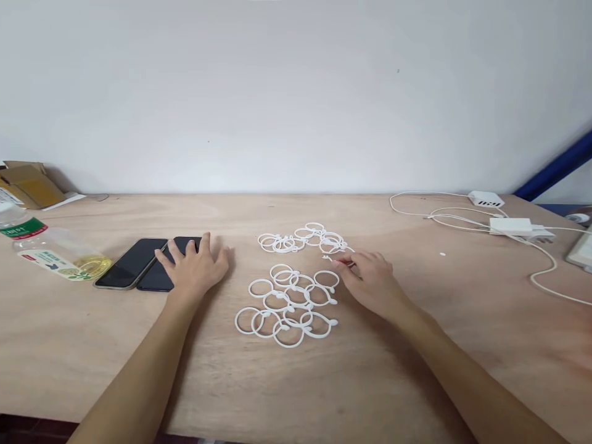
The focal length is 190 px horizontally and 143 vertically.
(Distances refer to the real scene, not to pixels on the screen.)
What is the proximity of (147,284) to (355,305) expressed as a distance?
1.170ft

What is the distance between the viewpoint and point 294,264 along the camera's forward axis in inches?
14.86

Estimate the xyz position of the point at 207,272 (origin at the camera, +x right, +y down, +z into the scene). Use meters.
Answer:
(-0.148, 0.111, 0.298)

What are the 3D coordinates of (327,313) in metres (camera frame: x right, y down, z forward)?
(0.044, 0.184, 0.306)

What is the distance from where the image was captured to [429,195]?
2.151 ft

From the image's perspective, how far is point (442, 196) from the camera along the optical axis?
0.657 meters

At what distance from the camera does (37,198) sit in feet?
1.546

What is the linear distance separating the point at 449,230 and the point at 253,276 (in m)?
0.473

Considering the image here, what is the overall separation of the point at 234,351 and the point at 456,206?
27.35 inches

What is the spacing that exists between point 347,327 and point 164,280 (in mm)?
318

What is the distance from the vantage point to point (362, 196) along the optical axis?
2.069 ft

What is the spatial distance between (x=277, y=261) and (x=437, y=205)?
512 mm

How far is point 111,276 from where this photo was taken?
1.148 ft

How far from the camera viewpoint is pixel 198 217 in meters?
0.493

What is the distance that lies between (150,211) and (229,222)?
0.267 meters

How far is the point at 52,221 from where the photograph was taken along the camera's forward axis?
43.9 centimetres

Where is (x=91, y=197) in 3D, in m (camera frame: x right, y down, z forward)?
(-0.725, -0.116, 0.567)

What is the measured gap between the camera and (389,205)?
1.974 ft
